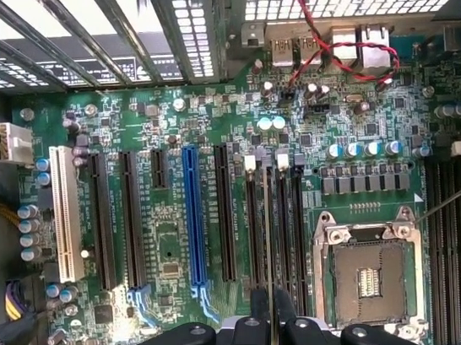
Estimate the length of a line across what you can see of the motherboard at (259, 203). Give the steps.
Real size ≈ 27.5 cm
Edges: (23, 221), (429, 191)
Size in the image = √((429 - 23)² + (221 - 191)²) = 407 px
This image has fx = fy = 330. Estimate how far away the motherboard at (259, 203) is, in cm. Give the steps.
Depth = focal length · real size / size in the image = 330 · 27.5 / 407 = 22.3 cm
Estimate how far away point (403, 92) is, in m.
0.229
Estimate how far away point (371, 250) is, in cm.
22.9
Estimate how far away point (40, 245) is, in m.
0.220
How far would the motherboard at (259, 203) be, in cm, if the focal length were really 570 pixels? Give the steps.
Depth = focal length · real size / size in the image = 570 · 27.5 / 407 = 38.5 cm
